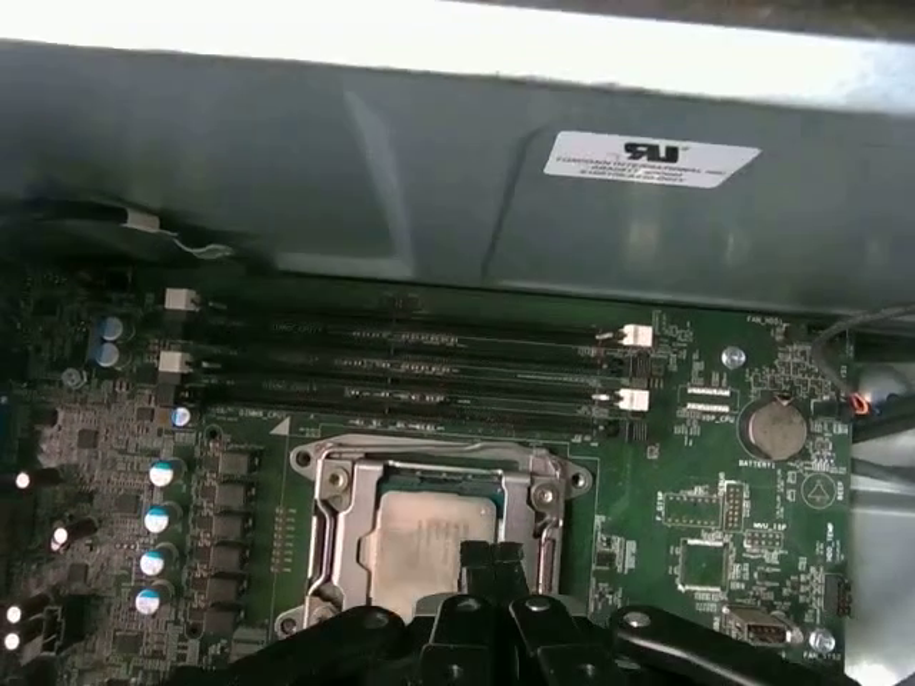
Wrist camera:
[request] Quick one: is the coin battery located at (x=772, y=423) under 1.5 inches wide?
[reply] yes
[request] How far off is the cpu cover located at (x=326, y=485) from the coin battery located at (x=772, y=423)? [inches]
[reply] A straight line from the coin battery located at (x=772, y=423) to the cpu cover located at (x=326, y=485) would be 6 inches long.
